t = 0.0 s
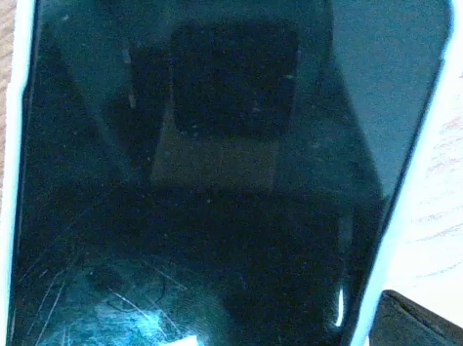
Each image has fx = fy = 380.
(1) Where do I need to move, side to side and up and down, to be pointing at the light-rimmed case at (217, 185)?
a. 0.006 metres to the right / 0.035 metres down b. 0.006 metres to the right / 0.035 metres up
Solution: b. 0.006 metres to the right / 0.035 metres up
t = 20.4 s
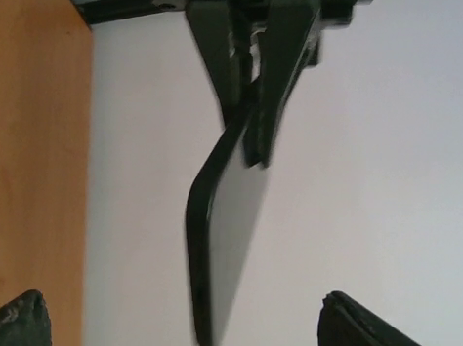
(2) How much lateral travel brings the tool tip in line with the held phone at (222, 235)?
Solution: 0.012 metres to the right
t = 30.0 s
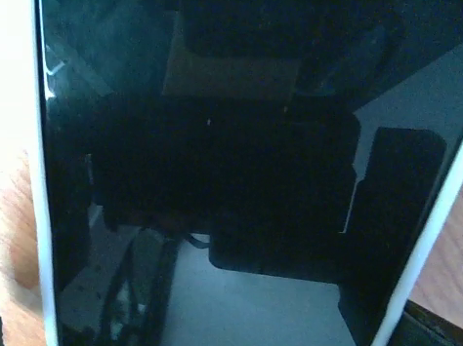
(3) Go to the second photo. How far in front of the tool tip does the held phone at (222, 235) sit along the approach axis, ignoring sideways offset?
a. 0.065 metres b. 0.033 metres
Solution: b. 0.033 metres
